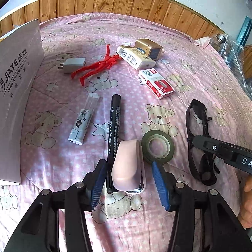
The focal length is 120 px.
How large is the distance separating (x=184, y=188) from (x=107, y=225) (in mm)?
97

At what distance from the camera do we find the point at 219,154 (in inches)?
4.20

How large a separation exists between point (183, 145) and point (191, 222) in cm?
13.9

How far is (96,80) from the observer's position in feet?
0.657

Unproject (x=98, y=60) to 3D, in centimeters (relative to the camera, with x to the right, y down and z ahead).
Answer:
(-6.1, -14.7, 23.4)

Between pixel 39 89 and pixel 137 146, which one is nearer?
pixel 137 146

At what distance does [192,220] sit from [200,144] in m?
0.127

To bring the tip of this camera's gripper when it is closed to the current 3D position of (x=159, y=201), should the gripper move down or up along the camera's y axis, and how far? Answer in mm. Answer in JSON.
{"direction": "down", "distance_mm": 51}

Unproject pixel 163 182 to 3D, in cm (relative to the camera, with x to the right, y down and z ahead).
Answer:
(2.8, 4.2, 7.7)

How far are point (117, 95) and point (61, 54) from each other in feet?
0.695

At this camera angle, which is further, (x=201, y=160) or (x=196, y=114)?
(x=196, y=114)

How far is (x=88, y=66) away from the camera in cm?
20.1

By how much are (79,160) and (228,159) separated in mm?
172

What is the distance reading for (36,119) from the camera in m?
0.145

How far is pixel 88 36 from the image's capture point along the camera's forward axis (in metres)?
0.300

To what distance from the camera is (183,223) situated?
0.039m

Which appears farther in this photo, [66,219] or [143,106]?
[143,106]

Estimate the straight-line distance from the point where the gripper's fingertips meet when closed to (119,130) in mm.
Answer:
45

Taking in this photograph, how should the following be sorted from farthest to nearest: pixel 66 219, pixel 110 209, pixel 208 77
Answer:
1. pixel 208 77
2. pixel 110 209
3. pixel 66 219

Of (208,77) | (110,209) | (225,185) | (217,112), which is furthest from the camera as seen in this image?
(208,77)

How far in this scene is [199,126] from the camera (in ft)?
0.627

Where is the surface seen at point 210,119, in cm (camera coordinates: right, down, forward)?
(17.8, -1.7, 20.6)

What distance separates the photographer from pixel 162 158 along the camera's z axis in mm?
145

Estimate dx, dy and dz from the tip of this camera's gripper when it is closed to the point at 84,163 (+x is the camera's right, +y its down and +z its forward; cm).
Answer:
(-5.3, 0.3, 0.2)

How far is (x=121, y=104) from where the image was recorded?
182 mm

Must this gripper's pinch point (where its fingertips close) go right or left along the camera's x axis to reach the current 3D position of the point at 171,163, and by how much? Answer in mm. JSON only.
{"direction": "right", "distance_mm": 59}

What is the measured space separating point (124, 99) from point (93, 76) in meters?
0.080
